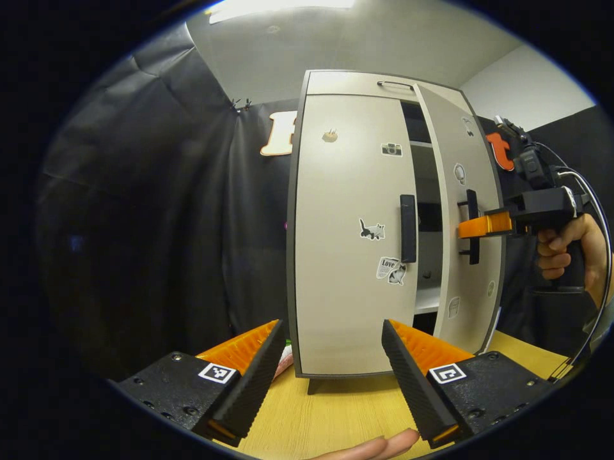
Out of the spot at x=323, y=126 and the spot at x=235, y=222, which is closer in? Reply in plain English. the spot at x=323, y=126
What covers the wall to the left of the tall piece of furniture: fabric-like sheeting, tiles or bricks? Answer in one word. Sheeting
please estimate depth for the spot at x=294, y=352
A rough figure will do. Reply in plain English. Looks like 39 cm.
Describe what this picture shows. A hand-held gripper with orange fingers is holding the handle of a partly open door on a pale, sticker-decorated cabinet, with another gripper's jaws in the foreground.
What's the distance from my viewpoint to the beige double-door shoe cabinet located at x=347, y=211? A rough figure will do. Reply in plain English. It's about 40 cm away.
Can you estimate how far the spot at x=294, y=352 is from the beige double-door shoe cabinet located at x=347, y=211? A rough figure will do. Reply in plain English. Close to 38 cm.
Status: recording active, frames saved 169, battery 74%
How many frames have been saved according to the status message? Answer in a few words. 169 frames
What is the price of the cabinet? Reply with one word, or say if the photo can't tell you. Unknown
